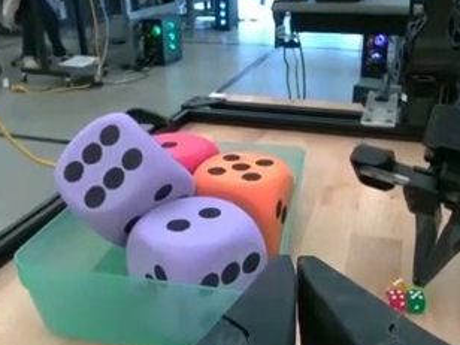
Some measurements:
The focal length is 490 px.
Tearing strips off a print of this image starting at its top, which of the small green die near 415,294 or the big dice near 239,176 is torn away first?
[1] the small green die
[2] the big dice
2

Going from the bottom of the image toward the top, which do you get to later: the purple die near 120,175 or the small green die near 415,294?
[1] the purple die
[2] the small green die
1

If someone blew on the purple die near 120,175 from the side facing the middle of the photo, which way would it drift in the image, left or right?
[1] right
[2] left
2

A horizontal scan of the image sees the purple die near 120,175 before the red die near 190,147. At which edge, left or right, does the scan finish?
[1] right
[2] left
1

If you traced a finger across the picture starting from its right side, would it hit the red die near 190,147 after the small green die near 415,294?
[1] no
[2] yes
2

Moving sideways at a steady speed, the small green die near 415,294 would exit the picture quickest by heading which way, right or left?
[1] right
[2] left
1

